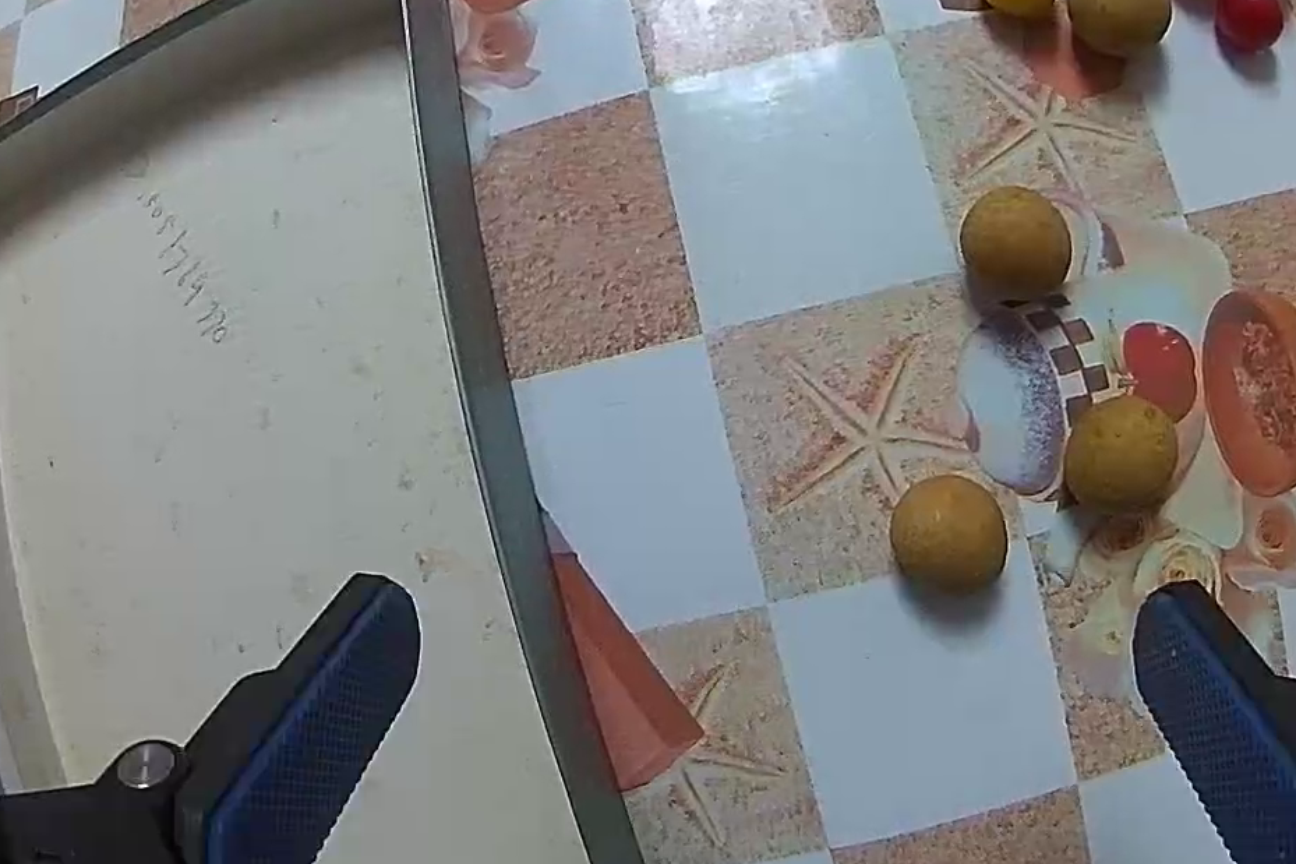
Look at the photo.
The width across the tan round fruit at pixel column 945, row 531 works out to 2.5 cm.
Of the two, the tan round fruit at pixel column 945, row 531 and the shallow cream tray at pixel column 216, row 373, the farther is the shallow cream tray.
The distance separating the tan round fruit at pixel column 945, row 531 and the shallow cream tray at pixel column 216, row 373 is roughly 19.6 cm.
